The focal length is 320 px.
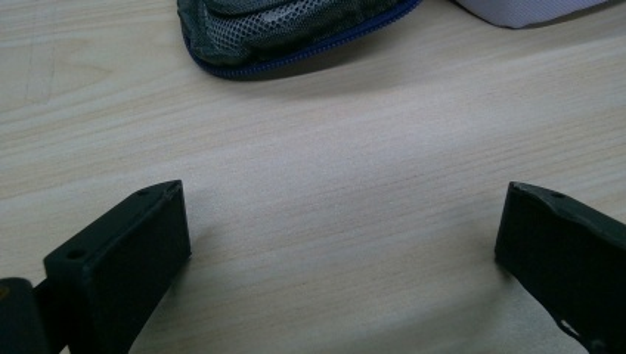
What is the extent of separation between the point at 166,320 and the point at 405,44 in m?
0.133

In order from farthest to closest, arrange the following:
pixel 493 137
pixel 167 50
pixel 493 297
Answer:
pixel 167 50 → pixel 493 137 → pixel 493 297

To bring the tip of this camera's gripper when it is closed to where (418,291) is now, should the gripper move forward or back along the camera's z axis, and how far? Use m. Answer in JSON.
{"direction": "back", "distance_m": 0.021}

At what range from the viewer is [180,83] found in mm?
129

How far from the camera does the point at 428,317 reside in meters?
0.090

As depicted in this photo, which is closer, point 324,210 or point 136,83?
point 324,210

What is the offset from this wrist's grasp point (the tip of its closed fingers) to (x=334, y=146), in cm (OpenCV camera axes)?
(-0.2, -1.8, 0.1)

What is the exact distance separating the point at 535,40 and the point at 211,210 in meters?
0.147

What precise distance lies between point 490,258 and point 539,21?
0.356 ft

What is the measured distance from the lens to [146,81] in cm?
13.0

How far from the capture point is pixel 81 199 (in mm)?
108

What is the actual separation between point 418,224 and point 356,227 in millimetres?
20

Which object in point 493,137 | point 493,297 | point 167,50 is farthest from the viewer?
point 167,50

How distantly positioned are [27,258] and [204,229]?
0.056 m

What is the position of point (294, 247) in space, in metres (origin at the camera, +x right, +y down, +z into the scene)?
(-0.006, 0.022, 0.099)

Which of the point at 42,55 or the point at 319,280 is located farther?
the point at 42,55

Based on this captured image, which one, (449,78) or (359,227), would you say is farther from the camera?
(449,78)

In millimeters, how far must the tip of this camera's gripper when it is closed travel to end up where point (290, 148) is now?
25

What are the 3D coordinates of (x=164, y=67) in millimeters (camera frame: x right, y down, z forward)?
(-62, -46, 133)

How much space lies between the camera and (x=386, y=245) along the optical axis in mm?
99

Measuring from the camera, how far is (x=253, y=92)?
12.6cm

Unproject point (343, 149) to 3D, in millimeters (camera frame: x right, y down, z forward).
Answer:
(11, -10, 114)

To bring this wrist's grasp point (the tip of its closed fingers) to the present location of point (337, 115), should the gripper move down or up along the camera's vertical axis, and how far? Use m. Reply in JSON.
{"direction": "up", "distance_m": 0.030}

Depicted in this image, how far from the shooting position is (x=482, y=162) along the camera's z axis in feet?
0.360

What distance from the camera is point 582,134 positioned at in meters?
0.114

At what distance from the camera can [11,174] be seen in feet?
0.370

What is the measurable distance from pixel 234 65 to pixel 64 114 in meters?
0.069
